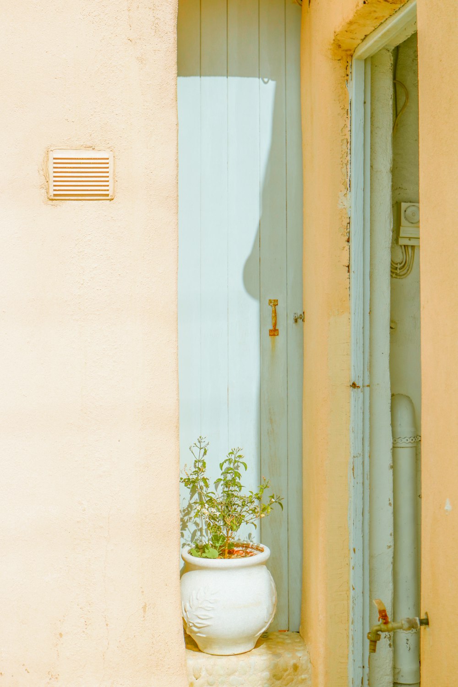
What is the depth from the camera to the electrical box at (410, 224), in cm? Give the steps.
Edges: (408, 202), (408, 245)
Actual size across the view ≈ 19.2 cm
Size in pixels = 245 - 202 = 43 px
Focal length ≈ 720 px
Depth = focal length × actual size / size in pixels = 720 × 19.2 / 43 = 321.5 cm
